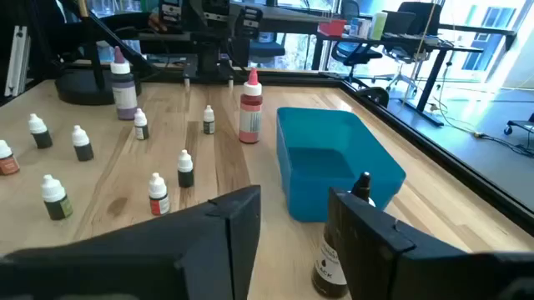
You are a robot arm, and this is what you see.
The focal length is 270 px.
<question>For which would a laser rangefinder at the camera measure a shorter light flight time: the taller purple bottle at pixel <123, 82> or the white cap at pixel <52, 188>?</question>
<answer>the white cap</answer>
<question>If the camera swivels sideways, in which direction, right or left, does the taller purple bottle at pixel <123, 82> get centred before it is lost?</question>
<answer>left</answer>
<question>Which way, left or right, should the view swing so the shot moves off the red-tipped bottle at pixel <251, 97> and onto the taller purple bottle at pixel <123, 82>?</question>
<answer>left</answer>
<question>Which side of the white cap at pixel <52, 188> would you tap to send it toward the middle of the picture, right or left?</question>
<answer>left</answer>
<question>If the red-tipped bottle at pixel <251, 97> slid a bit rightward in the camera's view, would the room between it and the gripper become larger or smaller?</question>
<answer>smaller</answer>
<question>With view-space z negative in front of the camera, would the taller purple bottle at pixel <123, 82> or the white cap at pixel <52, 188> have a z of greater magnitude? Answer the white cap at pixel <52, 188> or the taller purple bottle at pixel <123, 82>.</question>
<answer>the taller purple bottle</answer>
